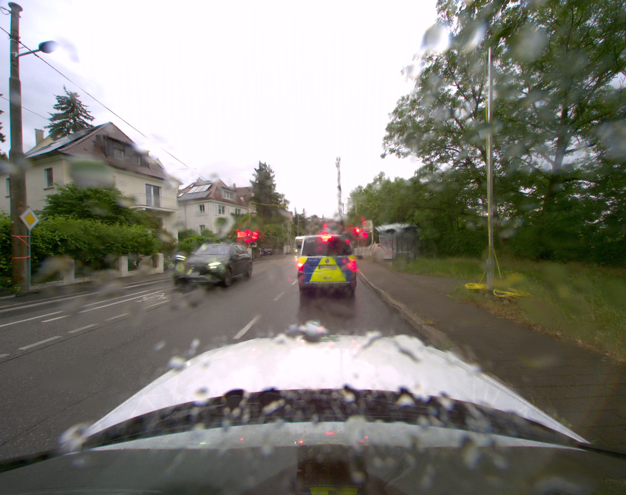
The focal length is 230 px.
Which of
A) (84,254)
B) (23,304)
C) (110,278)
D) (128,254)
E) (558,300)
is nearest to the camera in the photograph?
(558,300)

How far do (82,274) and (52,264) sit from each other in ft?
4.38

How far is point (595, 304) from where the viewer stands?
4.12m

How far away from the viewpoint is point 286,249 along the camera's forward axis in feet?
160

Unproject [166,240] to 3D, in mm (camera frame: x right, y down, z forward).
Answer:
(-13626, -468, 21161)

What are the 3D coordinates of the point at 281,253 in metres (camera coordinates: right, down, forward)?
(-6.86, 1.36, 44.69)

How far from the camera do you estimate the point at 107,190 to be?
15.6 meters

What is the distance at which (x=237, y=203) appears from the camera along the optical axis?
39550mm

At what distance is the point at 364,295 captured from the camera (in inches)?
291

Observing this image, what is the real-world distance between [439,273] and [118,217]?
18334mm

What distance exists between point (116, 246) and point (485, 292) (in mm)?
14820

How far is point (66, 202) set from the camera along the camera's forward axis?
13193mm

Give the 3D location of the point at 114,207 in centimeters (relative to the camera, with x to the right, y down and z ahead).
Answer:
(-1258, -238, 1450)

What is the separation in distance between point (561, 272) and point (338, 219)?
4943 centimetres

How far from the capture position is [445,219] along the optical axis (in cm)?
1825

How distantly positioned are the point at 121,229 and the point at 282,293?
10.9 m

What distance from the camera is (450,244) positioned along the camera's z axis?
55.8ft

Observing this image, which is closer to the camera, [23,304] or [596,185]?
[23,304]

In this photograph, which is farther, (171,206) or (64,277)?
(171,206)

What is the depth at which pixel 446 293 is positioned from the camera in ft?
21.8

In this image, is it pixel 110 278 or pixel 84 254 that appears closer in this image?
pixel 84 254

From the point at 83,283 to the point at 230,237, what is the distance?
2499 centimetres

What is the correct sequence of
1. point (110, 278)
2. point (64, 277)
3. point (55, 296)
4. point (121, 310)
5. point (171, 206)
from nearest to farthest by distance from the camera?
point (121, 310), point (55, 296), point (64, 277), point (110, 278), point (171, 206)
